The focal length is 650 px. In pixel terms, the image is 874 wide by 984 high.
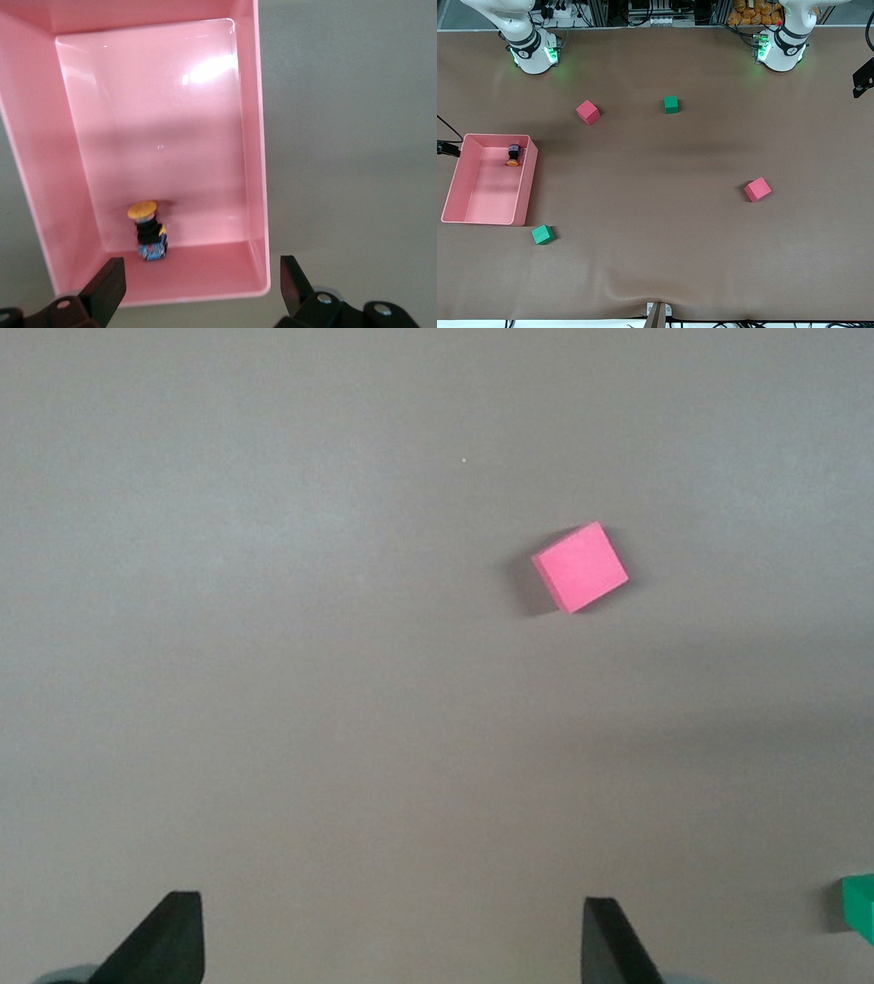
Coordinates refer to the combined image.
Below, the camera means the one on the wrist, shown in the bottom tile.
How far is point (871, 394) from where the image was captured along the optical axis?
1.957 ft

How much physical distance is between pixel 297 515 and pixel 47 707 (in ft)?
1.10

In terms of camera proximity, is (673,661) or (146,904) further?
(146,904)

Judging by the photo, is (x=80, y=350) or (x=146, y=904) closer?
(x=80, y=350)

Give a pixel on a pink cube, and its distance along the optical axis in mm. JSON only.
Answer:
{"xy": [580, 565], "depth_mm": 571}

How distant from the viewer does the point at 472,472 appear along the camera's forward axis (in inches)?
24.47

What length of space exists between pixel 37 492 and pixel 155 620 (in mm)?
169

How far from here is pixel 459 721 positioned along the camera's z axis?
2.143 feet

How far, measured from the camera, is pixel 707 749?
645 millimetres

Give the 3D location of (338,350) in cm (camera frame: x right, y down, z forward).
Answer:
(-9.2, -28.3, 61.3)

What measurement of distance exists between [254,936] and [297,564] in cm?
40.8

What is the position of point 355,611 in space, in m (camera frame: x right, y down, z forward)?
(-0.080, -0.044, 0.643)

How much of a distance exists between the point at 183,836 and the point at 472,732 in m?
0.33

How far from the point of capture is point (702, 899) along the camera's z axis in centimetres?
66.6

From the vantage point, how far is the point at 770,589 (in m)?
0.62

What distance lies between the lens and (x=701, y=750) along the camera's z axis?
2.119 ft

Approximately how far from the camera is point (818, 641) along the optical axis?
627mm

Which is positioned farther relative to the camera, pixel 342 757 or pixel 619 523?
pixel 342 757
